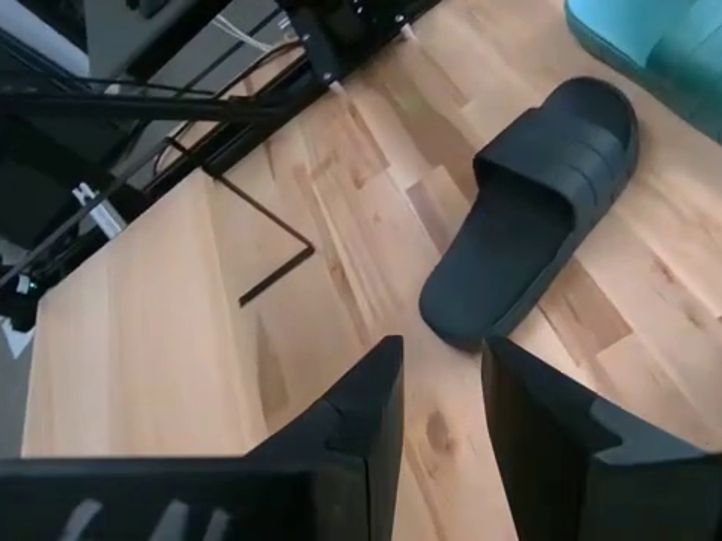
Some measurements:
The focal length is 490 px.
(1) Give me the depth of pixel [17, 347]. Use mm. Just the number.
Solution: 2706
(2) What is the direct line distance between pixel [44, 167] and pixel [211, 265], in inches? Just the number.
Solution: 15.6
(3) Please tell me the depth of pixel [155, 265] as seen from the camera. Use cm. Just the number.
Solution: 37.2
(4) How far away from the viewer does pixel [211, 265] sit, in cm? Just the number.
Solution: 33.4
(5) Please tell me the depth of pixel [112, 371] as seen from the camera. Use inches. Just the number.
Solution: 13.5
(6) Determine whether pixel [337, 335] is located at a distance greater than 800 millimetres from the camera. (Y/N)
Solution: N.
